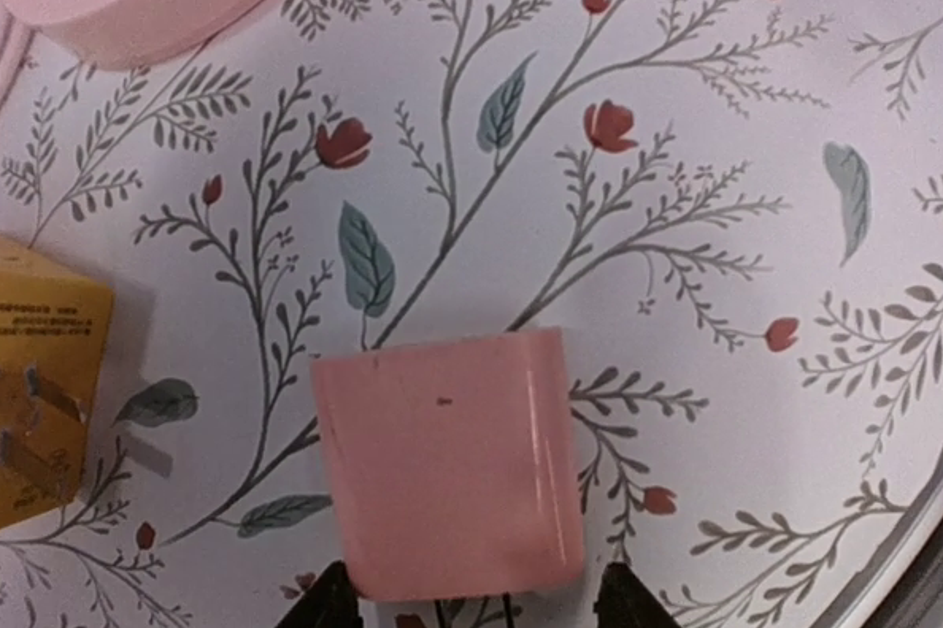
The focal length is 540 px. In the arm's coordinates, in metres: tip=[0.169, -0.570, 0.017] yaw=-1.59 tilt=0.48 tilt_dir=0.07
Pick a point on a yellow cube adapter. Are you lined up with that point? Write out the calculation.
Yellow cube adapter: pixel (19, 382)
Where the gripper would land: (481, 565)
Offset right in the picture: about -0.094 m
Offset up in the picture: about 0.037 m
Picture right, in the arm's axes = (cos(yaw), sin(yaw)) = (cos(-1.59), sin(-1.59)) = (-0.019, -1.000)
Picture up, in the arm's axes = (-sin(yaw), cos(yaw)) = (1.000, -0.019)
Move = offset right * picture right + offset up * picture up = -0.094 * (-0.019, -1.000) + 0.037 * (1.000, -0.019) = (0.039, 0.093) m
New position = tip + move = (0.169, -0.570) + (0.039, 0.093) = (0.208, -0.477) m
Length of the move = sqrt(0.039^2 + 0.093^2) = 0.101 m
Lined up (within 0.02 m)? 0.101 >= 0.02, so no
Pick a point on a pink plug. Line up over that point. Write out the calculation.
Pink plug: pixel (445, 463)
Where the gripper would land: (481, 565)
Offset right in the picture: about -0.004 m
Offset up in the picture: about 0.029 m
Picture right, in the arm's axes = (cos(yaw), sin(yaw)) = (cos(-1.59), sin(-1.59)) = (-0.019, -1.000)
Picture up, in the arm's axes = (-sin(yaw), cos(yaw)) = (1.000, -0.019)
Move = offset right * picture right + offset up * picture up = -0.004 * (-0.019, -1.000) + 0.029 * (1.000, -0.019) = (0.029, 0.003) m
New position = tip + move = (0.169, -0.570) + (0.029, 0.003) = (0.198, -0.567) m
Length of the move = sqrt(0.029^2 + 0.003^2) = 0.029 m
Lined up before moving (within 0.02 m)? 0.029 >= 0.02, so no
